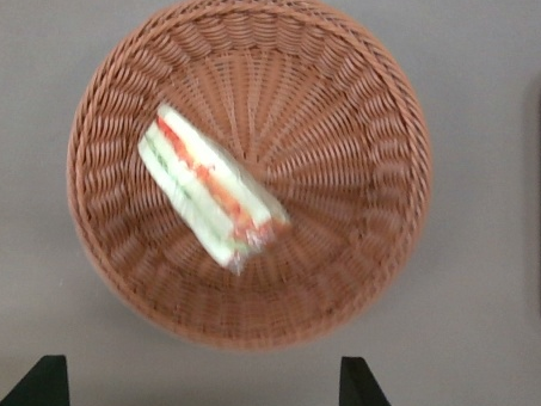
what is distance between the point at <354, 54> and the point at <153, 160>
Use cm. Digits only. 17.7
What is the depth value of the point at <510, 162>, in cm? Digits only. 43.7
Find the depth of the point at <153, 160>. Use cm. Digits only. 37.0
